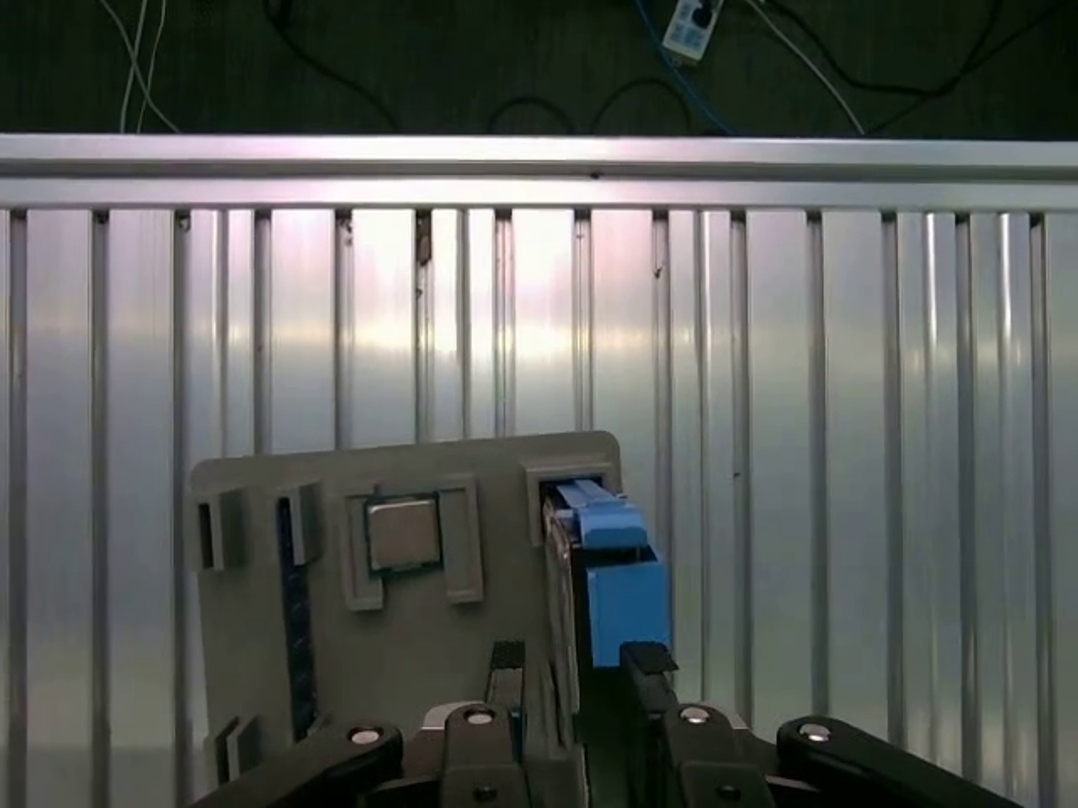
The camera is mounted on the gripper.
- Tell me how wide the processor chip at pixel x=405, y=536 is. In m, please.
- 0.033 m
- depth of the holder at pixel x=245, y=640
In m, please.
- 0.318 m
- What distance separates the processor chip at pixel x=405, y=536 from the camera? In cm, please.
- 31.3 cm
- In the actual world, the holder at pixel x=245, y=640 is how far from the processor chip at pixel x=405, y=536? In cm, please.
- 9.4 cm
